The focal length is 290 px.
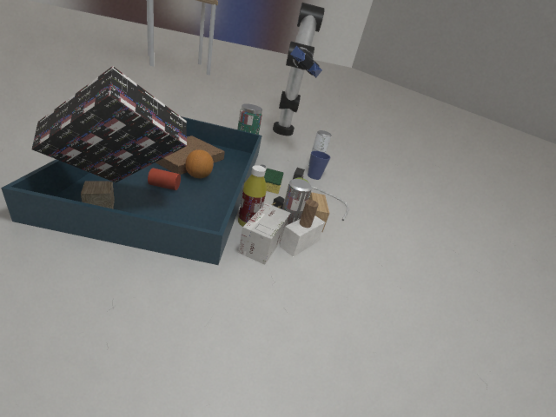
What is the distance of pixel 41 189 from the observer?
600 millimetres

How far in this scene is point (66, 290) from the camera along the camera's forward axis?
0.463m

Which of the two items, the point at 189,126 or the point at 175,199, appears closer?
the point at 175,199

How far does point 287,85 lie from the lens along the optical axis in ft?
4.038

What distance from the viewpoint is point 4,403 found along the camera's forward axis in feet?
1.084

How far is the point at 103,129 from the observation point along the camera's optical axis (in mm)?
500

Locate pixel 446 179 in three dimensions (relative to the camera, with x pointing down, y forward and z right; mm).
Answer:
(-130, 1309, 753)

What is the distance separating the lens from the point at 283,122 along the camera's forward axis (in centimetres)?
132.4

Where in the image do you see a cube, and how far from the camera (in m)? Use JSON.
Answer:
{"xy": [98, 194], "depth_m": 0.599}

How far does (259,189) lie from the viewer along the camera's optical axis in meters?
0.646

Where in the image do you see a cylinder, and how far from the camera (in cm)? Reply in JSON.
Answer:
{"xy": [164, 179], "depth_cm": 73.4}

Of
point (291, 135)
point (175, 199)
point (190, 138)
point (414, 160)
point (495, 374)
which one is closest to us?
point (495, 374)

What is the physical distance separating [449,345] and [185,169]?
75.1 cm

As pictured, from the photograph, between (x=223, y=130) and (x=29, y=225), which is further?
(x=223, y=130)

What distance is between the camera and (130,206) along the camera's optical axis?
0.669 metres

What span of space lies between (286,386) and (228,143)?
2.745 ft

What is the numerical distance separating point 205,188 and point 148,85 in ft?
3.557

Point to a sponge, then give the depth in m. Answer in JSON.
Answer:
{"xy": [273, 180], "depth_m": 0.860}

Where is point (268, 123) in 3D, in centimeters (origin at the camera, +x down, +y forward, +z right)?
(-41.8, 144.2, -4.5)

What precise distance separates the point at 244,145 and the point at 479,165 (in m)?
1.366

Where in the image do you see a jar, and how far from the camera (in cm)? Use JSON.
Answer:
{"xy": [250, 118], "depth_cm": 106.6}
